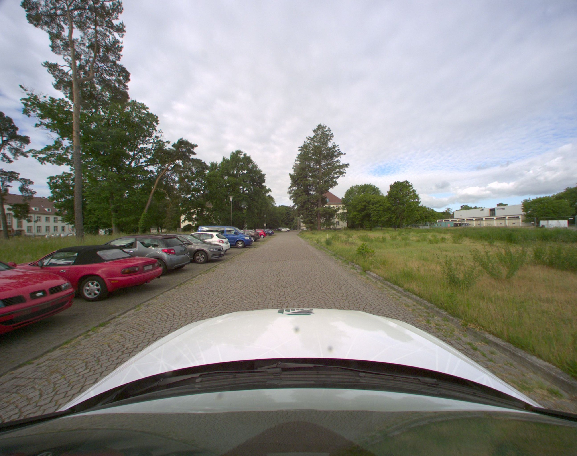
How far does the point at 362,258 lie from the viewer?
9343 millimetres

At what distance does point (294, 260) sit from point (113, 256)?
21.9 ft

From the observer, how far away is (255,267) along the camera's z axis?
28.9 feet

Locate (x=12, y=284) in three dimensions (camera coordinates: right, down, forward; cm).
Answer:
(-432, 88, 333)

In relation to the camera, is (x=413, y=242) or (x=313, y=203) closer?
(x=413, y=242)

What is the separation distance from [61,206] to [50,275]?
68.8 meters

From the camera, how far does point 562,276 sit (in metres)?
5.52

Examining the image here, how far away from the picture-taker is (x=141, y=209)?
41459 mm

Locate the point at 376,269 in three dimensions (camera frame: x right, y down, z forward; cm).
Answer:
(275, 138, 711)

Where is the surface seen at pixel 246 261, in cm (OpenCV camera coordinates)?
(-233, 171, 1083)

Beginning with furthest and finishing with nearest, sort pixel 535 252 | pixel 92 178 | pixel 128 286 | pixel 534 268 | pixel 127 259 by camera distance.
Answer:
pixel 92 178 > pixel 535 252 > pixel 534 268 > pixel 127 259 > pixel 128 286

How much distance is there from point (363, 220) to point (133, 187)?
5825cm

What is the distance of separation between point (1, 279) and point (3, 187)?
5571cm

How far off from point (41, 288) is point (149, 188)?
155ft

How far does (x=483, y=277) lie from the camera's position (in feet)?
19.1

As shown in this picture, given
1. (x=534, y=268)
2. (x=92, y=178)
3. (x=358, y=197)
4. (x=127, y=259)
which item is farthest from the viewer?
(x=358, y=197)

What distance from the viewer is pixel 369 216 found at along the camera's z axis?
6991cm

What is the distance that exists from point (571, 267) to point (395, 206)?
50225mm

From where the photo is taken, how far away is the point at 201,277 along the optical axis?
297 inches

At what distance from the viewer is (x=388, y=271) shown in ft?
20.1

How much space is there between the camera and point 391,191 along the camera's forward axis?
48383 millimetres

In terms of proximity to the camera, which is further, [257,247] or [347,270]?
[257,247]

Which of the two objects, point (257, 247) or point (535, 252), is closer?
point (535, 252)
